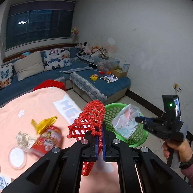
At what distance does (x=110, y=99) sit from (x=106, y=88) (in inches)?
7.66

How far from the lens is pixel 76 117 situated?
1.183 feet

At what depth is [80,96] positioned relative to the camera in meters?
1.57

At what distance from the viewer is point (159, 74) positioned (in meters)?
1.14

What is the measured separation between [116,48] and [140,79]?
732 mm

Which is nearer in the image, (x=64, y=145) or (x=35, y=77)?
(x=64, y=145)

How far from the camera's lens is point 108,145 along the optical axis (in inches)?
2.92

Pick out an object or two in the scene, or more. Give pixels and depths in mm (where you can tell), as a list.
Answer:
- package [125, 121]: 297 mm
- red foam net sleeve [88, 123]
- clear round lid [17, 157]
- peach cloth-covered table [29, 103]: 371 mm
- basket [142, 135]: 369 mm

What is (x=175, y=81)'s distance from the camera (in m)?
0.97

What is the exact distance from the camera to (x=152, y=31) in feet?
3.08

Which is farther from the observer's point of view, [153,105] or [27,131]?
[153,105]

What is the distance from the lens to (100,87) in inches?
47.56

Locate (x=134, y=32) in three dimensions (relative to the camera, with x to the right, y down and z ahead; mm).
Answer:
(633, -1081, 1159)

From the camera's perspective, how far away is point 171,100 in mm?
152

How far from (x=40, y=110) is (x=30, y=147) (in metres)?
0.19

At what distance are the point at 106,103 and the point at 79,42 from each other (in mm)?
1998

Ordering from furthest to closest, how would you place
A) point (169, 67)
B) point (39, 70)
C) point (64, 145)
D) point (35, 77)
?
point (39, 70) → point (35, 77) → point (169, 67) → point (64, 145)

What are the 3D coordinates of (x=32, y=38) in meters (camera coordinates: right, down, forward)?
(-1.764, -1.635, 1.676)
